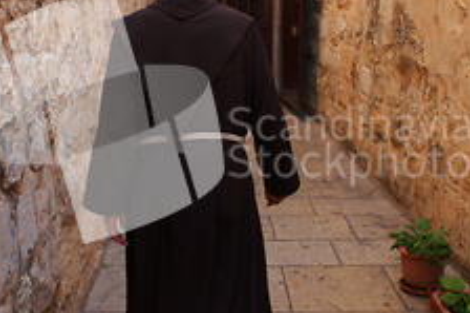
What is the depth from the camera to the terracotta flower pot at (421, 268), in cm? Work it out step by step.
Edge pixels: (400, 248), (429, 295)
True size across the view ~ 25.1 cm
Size in the image = sqrt((429 - 400)**2 + (295 - 248)**2) = 55 px
Focal length ~ 680 px
Depth = focal length * true size / size in the image = 680 * 25.1 / 55 = 310.3 cm
